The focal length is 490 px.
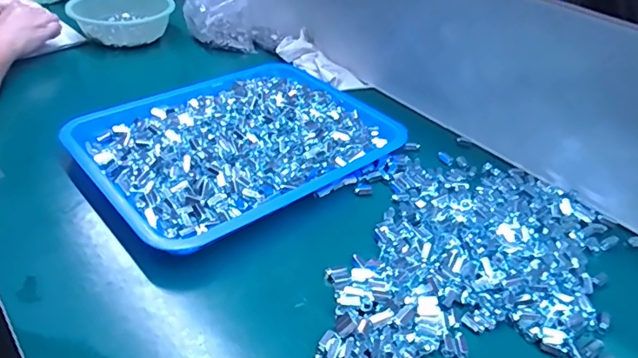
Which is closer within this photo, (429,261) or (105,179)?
(429,261)

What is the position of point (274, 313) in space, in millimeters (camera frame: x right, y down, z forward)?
(-42, 127, 469)

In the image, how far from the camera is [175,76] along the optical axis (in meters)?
0.966

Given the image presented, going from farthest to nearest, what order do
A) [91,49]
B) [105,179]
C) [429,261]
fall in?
[91,49] > [105,179] > [429,261]

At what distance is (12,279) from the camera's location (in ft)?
1.551

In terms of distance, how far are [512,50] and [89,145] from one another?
571 mm

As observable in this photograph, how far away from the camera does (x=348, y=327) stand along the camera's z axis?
0.448 meters

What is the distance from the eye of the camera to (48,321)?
0.446 metres

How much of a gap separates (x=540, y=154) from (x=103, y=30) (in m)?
0.754

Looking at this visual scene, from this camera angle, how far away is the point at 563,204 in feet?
2.009

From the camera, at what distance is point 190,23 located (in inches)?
37.28

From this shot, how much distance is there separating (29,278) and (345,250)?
1.029 ft

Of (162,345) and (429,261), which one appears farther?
(429,261)

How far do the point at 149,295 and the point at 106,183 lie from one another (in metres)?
0.149

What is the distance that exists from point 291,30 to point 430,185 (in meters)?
0.461

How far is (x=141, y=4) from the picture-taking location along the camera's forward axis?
1008 mm

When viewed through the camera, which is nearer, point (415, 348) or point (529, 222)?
point (415, 348)

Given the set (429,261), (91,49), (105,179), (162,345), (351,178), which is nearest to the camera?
(162,345)

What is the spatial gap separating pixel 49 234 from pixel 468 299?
44.0cm

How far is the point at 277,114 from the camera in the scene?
688 mm

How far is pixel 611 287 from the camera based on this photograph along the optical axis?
1.722 feet

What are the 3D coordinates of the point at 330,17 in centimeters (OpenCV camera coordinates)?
(2.1, -28.5, 87.3)

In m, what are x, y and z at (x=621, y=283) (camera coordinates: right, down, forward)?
(0.325, 0.113, 0.532)
